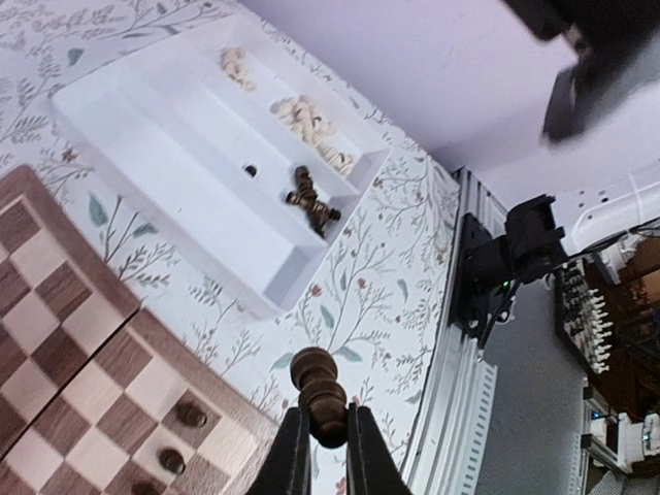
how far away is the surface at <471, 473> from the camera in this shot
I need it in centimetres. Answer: 32.8 cm
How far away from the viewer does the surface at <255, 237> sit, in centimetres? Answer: 30.4 cm
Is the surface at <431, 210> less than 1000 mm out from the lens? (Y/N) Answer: Y
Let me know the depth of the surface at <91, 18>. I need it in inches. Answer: 11.3 in
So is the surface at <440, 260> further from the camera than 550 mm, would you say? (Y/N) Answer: N
